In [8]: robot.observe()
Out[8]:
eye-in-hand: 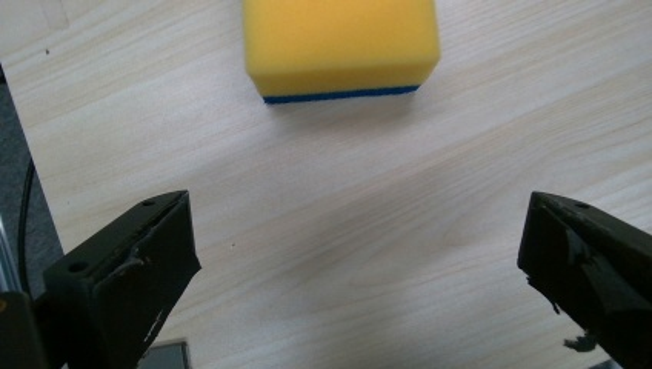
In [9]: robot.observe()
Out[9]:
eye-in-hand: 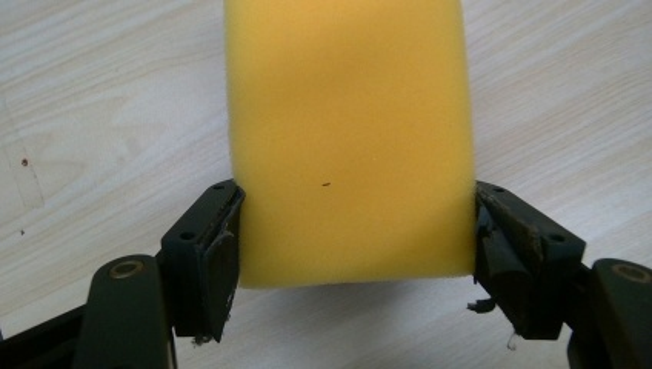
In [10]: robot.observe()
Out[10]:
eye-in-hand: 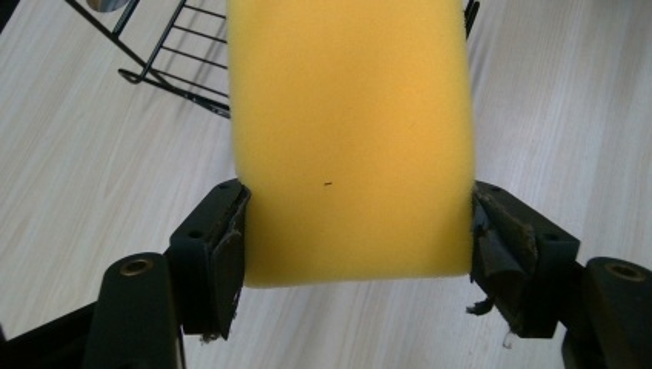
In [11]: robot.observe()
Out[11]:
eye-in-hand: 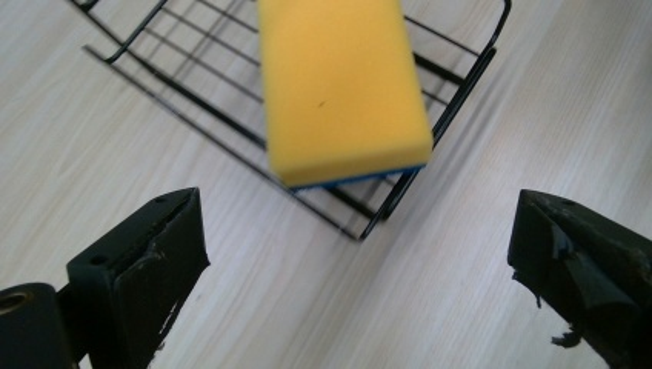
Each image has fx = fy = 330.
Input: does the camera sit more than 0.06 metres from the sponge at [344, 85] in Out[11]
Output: yes
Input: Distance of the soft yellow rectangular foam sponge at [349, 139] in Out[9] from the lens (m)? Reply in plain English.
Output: About 0.092 metres from the camera.
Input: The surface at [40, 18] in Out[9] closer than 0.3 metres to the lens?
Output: yes
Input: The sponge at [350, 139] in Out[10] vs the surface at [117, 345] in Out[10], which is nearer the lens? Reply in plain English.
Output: The closer one is the surface at [117, 345] in Out[10].
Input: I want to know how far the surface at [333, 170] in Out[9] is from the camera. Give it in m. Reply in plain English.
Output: Around 0.092 metres.
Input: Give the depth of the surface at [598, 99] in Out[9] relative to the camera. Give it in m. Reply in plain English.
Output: That's 0.150 metres.
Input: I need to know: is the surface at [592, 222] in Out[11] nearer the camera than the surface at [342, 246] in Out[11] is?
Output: yes
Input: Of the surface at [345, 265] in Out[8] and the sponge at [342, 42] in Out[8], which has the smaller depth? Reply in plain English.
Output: The sponge at [342, 42] in Out[8] is closest.
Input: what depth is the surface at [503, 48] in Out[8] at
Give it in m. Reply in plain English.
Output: Roughly 0.150 metres.
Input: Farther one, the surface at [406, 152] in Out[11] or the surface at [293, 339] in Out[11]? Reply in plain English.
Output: The surface at [293, 339] in Out[11] is the more distant one.
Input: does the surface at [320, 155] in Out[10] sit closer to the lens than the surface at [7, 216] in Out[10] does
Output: yes
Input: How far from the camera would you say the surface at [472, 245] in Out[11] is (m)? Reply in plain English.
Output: Maybe 0.193 metres.
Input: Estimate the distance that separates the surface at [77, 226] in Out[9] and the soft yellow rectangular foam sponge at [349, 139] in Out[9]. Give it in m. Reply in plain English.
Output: Roughly 0.138 metres in a straight line.
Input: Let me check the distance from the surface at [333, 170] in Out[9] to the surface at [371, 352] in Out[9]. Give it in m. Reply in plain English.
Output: Looks like 0.090 metres.
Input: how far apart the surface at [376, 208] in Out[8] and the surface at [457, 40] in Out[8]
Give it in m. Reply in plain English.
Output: Approximately 0.085 metres.
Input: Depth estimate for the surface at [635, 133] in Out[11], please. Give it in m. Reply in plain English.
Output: I'd say 0.198 metres.
